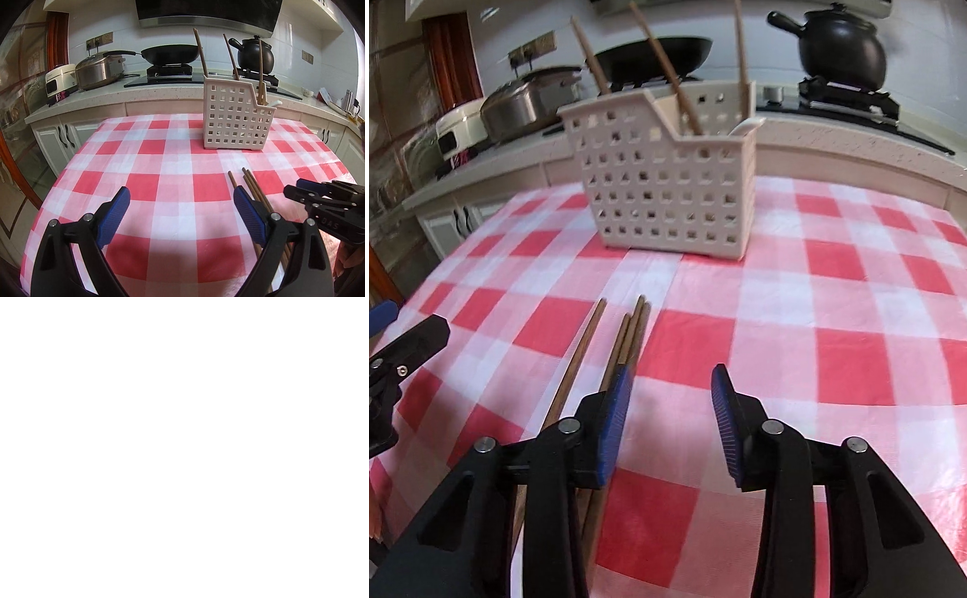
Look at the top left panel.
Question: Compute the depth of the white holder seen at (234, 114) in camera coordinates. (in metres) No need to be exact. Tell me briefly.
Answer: The depth of the white holder seen at (234, 114) is 0.24 m.

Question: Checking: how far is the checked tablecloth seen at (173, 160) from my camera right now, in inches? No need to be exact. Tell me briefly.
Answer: In camera coordinates, the checked tablecloth seen at (173, 160) has a depth of 11 in.

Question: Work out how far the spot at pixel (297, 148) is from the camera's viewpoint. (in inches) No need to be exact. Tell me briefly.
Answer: The depth of the spot at pixel (297, 148) is 12 in.

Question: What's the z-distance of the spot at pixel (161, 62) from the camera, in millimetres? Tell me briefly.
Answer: The distance from the camera to the spot at pixel (161, 62) is 549 mm.

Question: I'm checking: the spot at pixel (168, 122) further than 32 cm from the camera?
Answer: yes

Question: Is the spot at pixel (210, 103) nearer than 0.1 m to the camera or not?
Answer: no

